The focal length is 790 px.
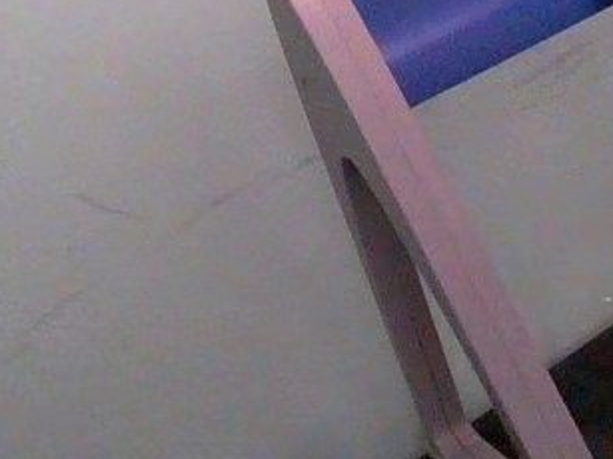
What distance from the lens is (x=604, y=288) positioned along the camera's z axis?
45.5cm

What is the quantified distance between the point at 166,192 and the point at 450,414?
170mm

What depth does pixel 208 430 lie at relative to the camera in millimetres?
428

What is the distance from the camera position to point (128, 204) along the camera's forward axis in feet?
1.276

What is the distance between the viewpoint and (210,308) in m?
0.412

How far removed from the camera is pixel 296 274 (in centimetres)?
41.8

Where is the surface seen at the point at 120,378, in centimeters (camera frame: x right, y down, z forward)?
(-9.1, 7.2, 41.1)

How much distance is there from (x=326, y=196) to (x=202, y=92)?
83mm

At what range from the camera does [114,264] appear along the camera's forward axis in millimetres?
395

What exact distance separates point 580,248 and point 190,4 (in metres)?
0.254

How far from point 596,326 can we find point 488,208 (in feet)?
0.336

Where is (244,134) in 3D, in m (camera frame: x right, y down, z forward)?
(-0.030, -0.048, 0.393)

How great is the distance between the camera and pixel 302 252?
0.416m

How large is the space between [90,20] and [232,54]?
0.067m

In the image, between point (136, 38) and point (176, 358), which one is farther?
point (176, 358)

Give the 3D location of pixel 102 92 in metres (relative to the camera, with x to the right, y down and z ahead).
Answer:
(-0.095, -0.064, 0.372)

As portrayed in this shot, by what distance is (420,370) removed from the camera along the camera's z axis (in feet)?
1.148

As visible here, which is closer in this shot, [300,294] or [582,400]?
[582,400]

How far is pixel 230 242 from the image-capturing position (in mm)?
405

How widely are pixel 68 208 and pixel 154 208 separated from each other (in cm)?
3.9
